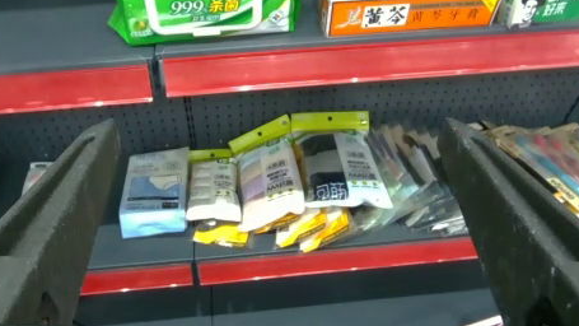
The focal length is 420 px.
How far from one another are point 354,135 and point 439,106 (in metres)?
0.256

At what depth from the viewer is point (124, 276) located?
713 mm

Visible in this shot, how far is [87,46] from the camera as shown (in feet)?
1.438

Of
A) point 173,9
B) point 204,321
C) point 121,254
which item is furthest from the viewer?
point 204,321

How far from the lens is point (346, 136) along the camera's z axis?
0.818 meters

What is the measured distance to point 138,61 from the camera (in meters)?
0.423

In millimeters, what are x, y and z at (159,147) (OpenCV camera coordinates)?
(-281, -33, 878)

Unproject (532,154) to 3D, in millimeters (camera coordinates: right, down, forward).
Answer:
(511, -19, 955)

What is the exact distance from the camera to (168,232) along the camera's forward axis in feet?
2.477

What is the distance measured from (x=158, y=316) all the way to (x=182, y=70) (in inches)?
31.68

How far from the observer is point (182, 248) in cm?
74.4

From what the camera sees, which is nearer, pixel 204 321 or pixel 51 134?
pixel 51 134

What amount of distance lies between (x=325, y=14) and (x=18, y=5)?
1.291ft

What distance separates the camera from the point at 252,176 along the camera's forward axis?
0.811 metres

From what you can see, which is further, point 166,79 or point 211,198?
point 211,198

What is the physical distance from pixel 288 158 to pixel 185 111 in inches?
9.14

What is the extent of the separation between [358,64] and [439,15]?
10.3cm

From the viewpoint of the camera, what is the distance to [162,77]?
1.413 ft

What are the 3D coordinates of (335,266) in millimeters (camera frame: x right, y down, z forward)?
(77, 185, 768)

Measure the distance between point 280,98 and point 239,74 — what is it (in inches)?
16.36

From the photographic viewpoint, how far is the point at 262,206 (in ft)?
2.453

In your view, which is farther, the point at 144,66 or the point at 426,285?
the point at 426,285

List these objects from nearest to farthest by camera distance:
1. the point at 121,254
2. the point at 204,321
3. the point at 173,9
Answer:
the point at 173,9
the point at 121,254
the point at 204,321
